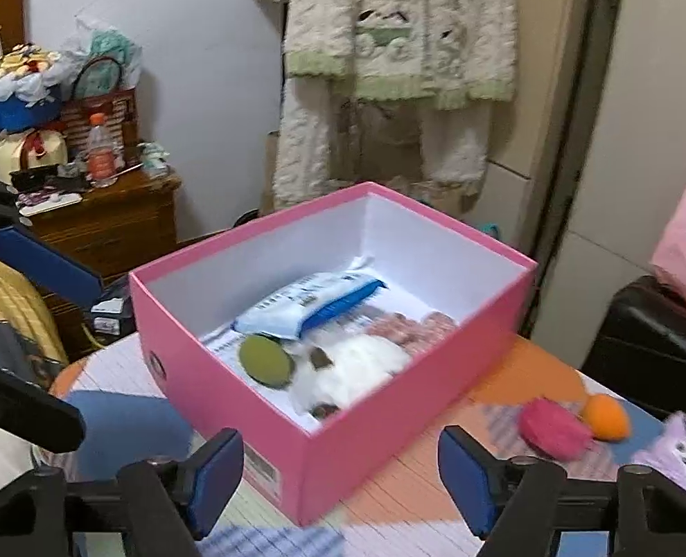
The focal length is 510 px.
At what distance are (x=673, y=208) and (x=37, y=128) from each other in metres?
1.434

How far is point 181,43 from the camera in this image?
133.8 centimetres

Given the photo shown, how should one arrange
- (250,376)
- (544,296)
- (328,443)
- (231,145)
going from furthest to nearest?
(231,145), (544,296), (250,376), (328,443)

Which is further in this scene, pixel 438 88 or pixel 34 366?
pixel 438 88

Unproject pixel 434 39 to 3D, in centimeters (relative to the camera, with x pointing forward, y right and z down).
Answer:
(102.1, 19.6, -52.0)

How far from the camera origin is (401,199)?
522 mm

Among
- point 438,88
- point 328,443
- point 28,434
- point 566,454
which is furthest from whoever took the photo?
point 438,88

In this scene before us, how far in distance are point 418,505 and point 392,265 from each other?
11.00 inches

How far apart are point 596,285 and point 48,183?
128.3 cm

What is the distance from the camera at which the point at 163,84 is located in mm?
1377

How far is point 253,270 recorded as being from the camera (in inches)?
18.44

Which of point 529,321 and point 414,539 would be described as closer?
point 414,539

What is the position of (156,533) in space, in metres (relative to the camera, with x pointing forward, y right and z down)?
(0.067, -0.028, 0.038)

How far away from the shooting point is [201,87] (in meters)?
1.455

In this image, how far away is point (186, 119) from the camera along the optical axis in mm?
1476

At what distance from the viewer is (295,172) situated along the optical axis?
43.73 inches

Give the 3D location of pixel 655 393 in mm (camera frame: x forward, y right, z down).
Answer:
(828, 590, 205)

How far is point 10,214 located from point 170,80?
137.1 centimetres

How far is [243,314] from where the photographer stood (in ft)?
1.477

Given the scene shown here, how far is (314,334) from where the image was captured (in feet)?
1.365

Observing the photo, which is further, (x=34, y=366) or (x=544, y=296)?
(x=544, y=296)

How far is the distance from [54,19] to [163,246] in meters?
0.703

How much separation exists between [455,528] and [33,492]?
1.062 feet
